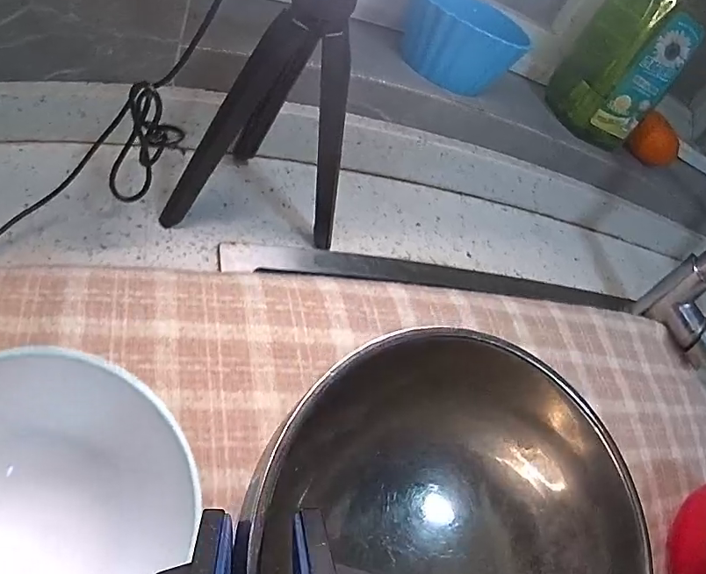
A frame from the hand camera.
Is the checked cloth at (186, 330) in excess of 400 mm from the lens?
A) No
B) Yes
A)
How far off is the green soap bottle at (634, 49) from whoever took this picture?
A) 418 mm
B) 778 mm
A)
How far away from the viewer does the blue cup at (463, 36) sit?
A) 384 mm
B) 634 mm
A)
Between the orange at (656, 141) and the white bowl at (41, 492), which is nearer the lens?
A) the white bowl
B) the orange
A)
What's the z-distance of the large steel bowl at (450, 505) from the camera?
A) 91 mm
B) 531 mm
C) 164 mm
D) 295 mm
C)
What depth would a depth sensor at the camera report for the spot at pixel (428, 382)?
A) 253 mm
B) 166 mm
B)
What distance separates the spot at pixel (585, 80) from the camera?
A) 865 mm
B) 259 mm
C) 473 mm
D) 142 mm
C)
